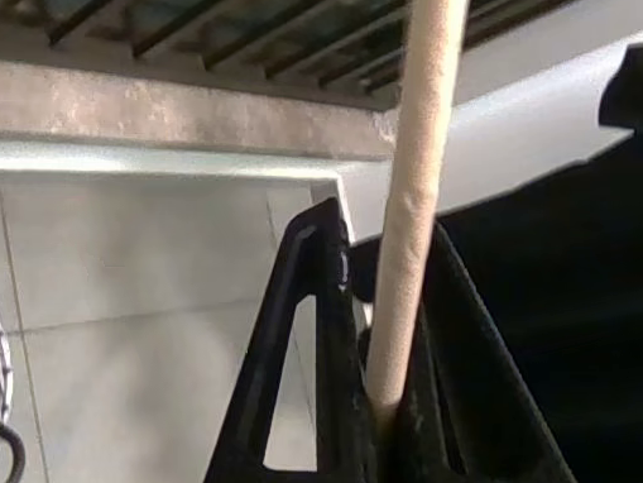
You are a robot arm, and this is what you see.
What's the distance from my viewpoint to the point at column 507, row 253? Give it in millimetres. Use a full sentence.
The estimated depth of the point at column 507, row 253 from the camera is 853 millimetres.
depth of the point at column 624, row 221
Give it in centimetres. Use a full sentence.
The point at column 624, row 221 has a depth from the camera of 78 centimetres.
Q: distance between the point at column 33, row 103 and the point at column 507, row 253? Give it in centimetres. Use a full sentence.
The straight-line distance between the point at column 33, row 103 and the point at column 507, row 253 is 63 centimetres.
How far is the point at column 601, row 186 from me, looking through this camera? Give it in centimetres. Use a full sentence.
The distance from the camera to the point at column 601, row 186 is 79 centimetres.
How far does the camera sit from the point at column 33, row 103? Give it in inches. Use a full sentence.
Looking through the camera, the point at column 33, row 103 is about 42 inches away.
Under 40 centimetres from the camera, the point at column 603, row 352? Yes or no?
no
